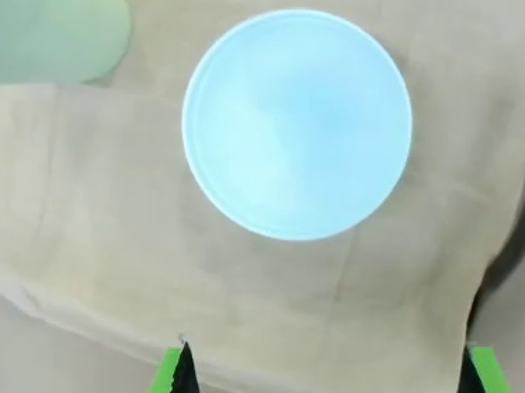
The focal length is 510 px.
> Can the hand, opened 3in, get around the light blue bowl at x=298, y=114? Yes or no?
No
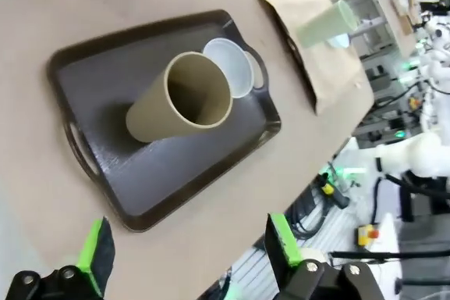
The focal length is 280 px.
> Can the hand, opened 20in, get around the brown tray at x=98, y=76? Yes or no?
Yes
